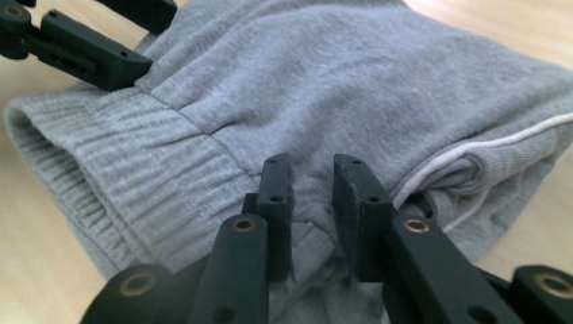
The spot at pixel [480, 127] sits 3.9 in from the camera.
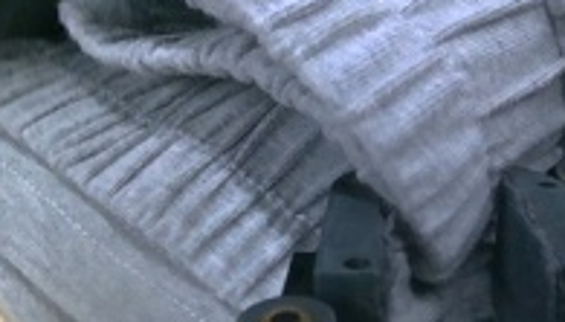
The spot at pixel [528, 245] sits 3.0 in from the camera.
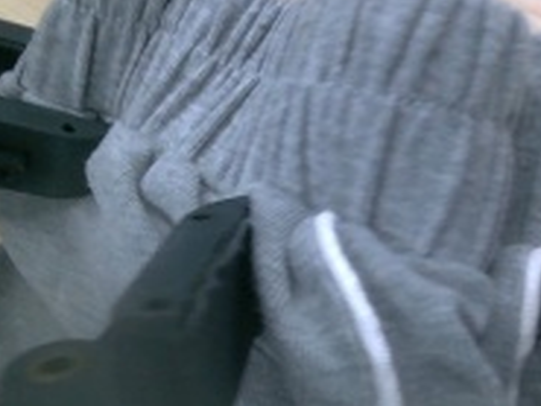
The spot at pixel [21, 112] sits 5.5 in from the camera.
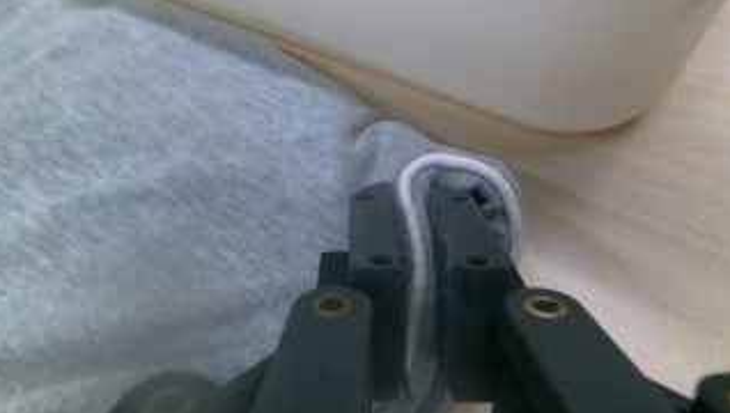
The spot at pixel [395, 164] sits 4.7 in from the camera.
